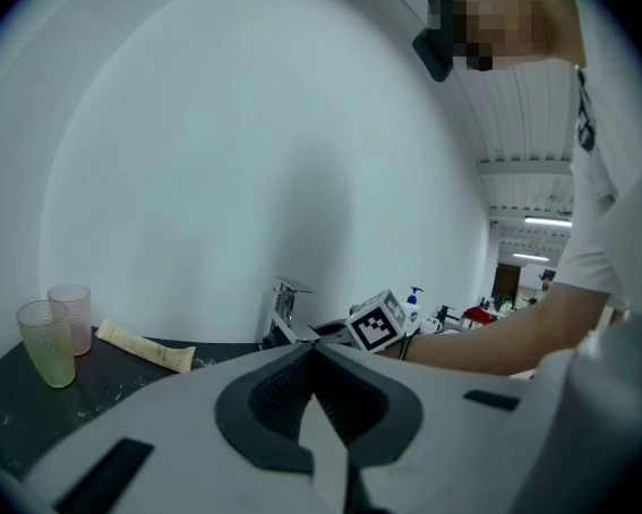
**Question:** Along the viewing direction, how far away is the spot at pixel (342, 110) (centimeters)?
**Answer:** 44.3

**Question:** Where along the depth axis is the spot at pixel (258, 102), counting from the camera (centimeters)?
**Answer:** 30.9

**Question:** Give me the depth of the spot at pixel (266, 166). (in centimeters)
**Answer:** 34.7

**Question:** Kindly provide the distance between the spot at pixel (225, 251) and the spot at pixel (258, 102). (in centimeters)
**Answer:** 36.4

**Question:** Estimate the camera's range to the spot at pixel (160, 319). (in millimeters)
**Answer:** 253

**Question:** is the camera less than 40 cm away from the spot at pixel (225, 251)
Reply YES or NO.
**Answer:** YES

